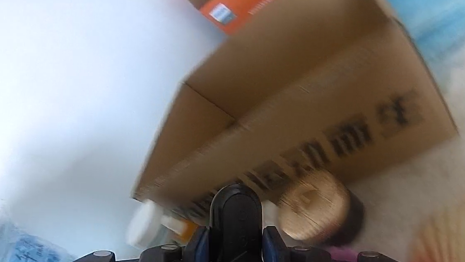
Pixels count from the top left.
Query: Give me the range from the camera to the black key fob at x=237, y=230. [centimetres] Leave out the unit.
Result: 12.7
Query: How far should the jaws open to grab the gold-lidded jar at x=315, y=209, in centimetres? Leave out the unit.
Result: 6.2
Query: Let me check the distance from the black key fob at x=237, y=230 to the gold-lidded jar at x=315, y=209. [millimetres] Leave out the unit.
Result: 99
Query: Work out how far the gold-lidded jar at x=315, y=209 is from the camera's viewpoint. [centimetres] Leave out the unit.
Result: 21.0
